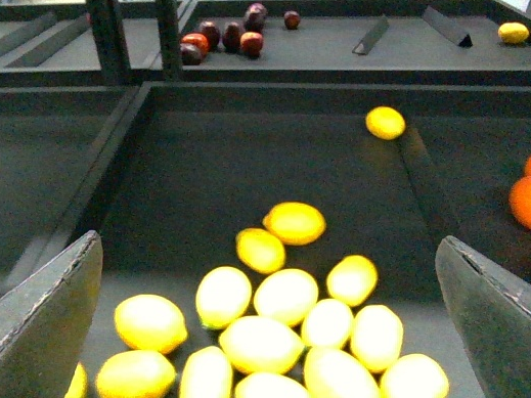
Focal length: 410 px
(1) Measuring how far the lemon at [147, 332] is from the small yellow fruit at [261, 250], with the tape's end hooked on the lemon, which way does the tape run across the photo: left or right?
[a] left [b] right
Solution: [b]
(2) Tap the lemon on its left side, camera view. Does the lemon end up farther or closer, relative to the small yellow fruit at [261, 250]?
[a] farther [b] closer
Solution: [b]
